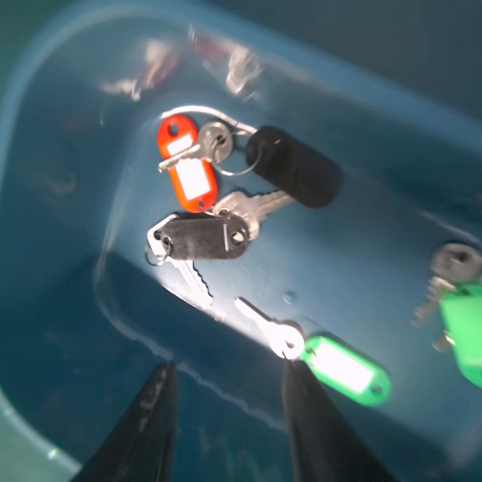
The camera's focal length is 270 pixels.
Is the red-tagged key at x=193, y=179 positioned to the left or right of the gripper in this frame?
For the red-tagged key at x=193, y=179, it's left.
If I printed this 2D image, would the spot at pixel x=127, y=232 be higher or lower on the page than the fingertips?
In the 2D image, the spot at pixel x=127, y=232 appears higher than the fingertips.
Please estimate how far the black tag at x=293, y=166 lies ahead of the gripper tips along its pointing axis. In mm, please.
Around 69 mm to go.
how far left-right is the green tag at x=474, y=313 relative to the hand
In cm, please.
10.9 cm to the right, roughly.
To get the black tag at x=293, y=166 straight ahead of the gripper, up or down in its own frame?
Move the gripper up.
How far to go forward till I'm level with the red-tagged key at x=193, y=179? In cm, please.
Close to 7.4 cm.
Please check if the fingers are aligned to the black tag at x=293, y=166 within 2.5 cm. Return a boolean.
false
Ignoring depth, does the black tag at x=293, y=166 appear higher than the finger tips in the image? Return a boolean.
True.
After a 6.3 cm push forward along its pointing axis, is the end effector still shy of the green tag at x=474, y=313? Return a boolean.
false
